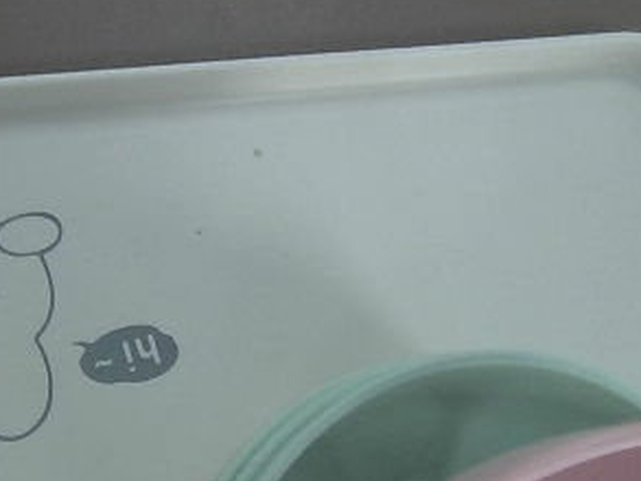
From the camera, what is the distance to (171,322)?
29.3 cm

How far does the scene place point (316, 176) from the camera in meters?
0.316

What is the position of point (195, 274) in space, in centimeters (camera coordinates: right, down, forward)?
(-3.7, 1.0, 29.8)

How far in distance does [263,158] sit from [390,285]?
5.5 centimetres

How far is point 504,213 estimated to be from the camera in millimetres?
336

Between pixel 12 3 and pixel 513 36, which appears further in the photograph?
pixel 513 36

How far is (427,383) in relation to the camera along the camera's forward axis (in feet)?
0.886

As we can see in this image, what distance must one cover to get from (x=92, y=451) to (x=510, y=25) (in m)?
0.192

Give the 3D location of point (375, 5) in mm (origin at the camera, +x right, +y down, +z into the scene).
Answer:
(16, -74, 333)

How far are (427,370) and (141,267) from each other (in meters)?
0.087

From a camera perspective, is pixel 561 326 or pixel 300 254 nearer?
pixel 300 254

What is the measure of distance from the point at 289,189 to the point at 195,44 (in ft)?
0.170

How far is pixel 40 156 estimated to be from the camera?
28.7 cm

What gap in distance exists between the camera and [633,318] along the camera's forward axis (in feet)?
1.136

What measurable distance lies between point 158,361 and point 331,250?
6.4 cm

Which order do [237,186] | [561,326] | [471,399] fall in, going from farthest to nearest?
[561,326], [237,186], [471,399]

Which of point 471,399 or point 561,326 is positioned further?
point 561,326

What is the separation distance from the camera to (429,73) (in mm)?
334

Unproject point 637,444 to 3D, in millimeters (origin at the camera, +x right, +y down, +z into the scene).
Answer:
(54, 36, 183)

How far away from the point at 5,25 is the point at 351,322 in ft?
0.441

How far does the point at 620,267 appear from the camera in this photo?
0.348 metres

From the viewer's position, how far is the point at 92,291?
28.6 centimetres

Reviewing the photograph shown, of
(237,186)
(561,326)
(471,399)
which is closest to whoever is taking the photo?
(471,399)
